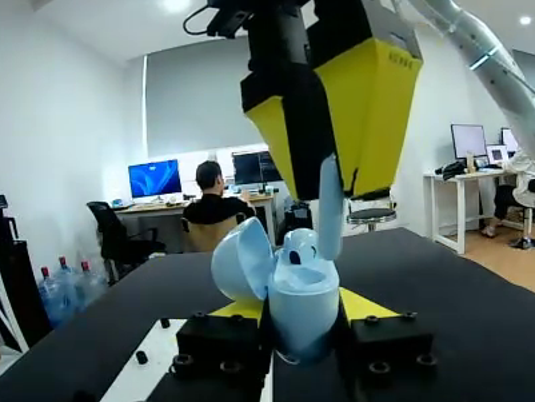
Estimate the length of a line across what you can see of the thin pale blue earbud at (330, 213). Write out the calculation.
Real size: about 3.1 cm
Edge pixels: (327, 259), (334, 155)
Apparent size = sqrt((334 - 327)^2 + (259 - 155)^2) = 104 px
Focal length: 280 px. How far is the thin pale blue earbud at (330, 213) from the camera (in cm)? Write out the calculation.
Depth = focal length * real size / apparent size = 280 * 3.1 / 104 = 8.3 cm
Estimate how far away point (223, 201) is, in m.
1.642
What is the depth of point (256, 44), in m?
0.102
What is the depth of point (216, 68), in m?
2.742
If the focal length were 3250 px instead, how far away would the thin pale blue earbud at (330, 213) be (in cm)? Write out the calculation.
Depth = focal length * real size / apparent size = 3250 * 3.1 / 104 = 96.9 cm
